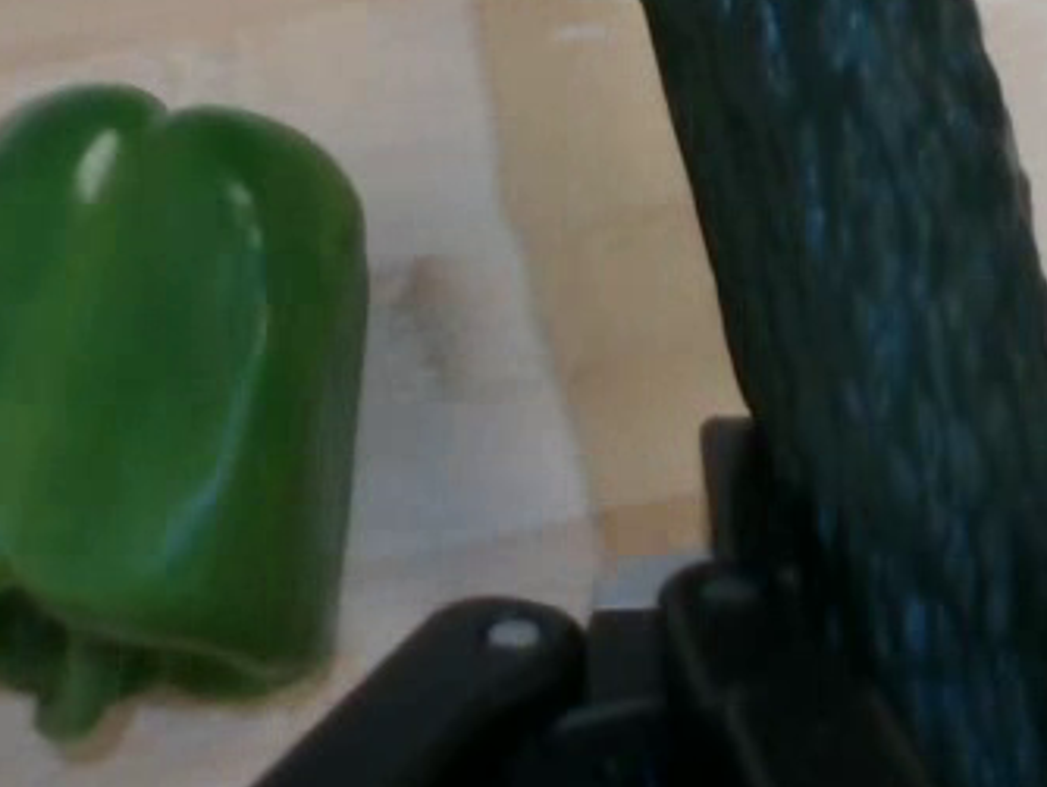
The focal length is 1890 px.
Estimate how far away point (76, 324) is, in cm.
24.9
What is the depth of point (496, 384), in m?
0.31
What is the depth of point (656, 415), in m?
0.30
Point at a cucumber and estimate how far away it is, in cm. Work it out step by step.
Pixel: (835, 101)
Edge pixels: (688, 171), (999, 86)
Size in pixels = √((999 − 688)² + (171 − 86)²) = 322 px
Actual size ≈ 2.8 cm
Distance = focal length × actual size ÷ size in pixels = 1890 × 2.8 ÷ 322 = 16.4 cm
